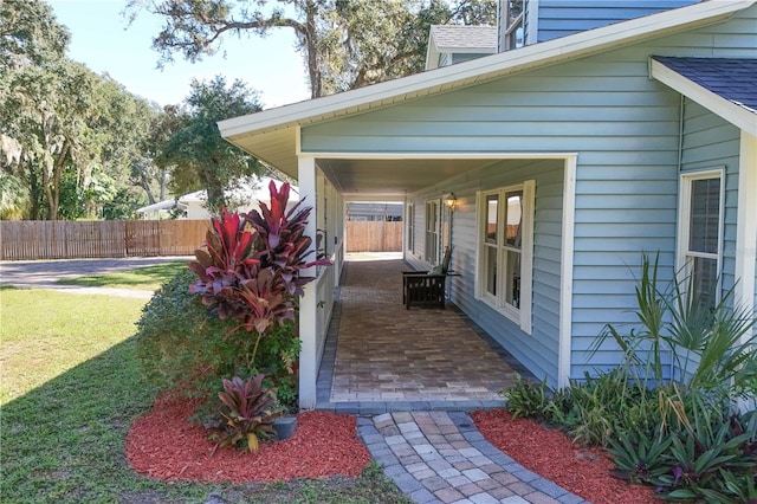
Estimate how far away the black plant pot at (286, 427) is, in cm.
373.2
